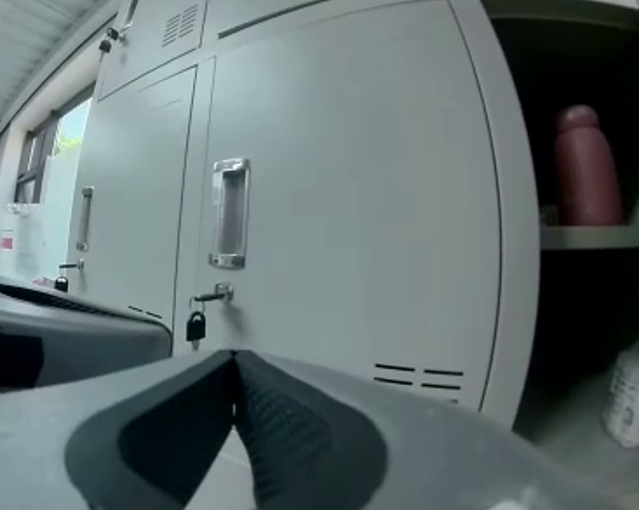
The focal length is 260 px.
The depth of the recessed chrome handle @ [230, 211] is 9.4 in.
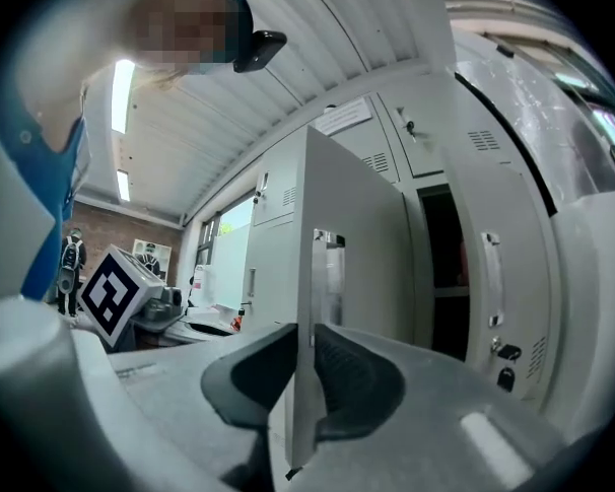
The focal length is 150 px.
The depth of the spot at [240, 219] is 98.8 in.
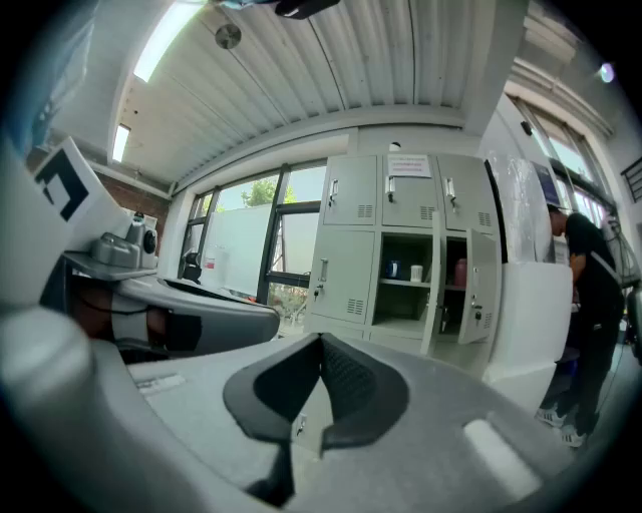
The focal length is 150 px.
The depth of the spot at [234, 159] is 78.9 in.
